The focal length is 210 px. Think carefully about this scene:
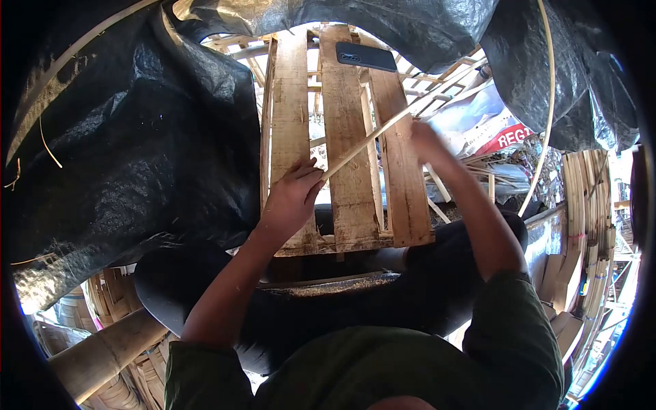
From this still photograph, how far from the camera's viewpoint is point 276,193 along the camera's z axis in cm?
31.8

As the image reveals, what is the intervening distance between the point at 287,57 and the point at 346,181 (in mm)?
340

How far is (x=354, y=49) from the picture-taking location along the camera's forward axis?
0.426 metres

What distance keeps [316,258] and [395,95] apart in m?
0.590

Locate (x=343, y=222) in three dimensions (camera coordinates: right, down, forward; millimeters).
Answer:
(33, 42, 383)

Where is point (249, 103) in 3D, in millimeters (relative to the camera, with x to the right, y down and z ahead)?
(-205, -257, 497)

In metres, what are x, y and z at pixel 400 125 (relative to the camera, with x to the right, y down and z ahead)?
(0.166, -0.164, 0.428)

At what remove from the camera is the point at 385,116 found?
0.422 m

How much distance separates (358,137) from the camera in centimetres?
41.5

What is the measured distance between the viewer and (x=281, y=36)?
0.431 metres

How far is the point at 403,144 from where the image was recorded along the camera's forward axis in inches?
16.52

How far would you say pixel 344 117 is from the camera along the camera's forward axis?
0.418 meters

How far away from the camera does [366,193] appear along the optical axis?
15.79 inches

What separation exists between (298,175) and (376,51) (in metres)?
0.403

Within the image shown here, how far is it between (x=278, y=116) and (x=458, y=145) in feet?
2.464

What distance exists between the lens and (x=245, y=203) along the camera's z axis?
2.338 ft

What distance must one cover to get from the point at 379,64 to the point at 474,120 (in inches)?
17.53

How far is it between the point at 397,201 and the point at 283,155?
0.781ft
